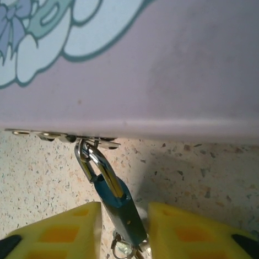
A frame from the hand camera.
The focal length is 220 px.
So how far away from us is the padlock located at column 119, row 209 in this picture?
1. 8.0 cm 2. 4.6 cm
1. 8.0 cm
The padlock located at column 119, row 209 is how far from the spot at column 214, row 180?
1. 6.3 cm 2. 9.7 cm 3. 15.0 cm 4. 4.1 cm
4. 4.1 cm
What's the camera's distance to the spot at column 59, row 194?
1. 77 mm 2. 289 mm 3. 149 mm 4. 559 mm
3. 149 mm
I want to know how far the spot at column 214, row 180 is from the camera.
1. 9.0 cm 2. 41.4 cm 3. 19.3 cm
1. 9.0 cm
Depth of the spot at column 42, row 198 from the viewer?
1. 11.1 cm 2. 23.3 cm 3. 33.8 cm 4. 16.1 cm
4. 16.1 cm
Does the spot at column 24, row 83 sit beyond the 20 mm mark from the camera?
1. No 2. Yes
2. Yes
